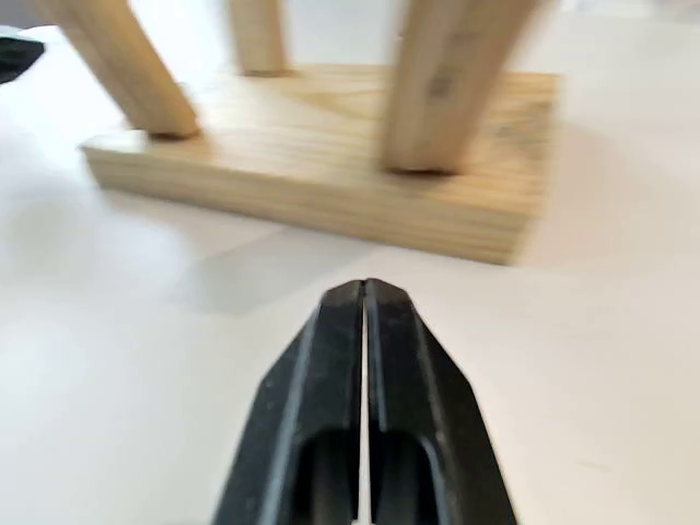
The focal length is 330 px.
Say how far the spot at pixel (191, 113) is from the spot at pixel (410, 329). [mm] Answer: Just about 195 millimeters.
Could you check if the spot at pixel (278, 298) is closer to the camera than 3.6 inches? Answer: No
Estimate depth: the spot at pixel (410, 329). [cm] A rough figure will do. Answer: I'd say 7 centimeters.
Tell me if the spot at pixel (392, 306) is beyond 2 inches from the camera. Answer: Yes
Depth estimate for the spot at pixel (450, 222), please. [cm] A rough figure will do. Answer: Depth: 15 centimeters.
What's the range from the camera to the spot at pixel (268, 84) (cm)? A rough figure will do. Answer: 25 centimeters.
